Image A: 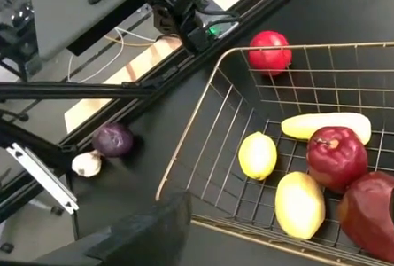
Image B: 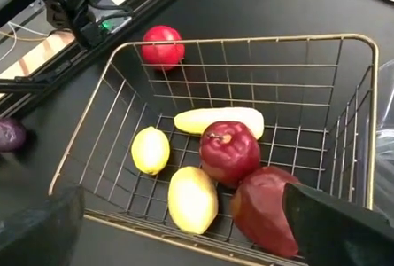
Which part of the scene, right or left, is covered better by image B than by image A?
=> Right.
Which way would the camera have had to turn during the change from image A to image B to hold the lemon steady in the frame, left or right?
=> Left.
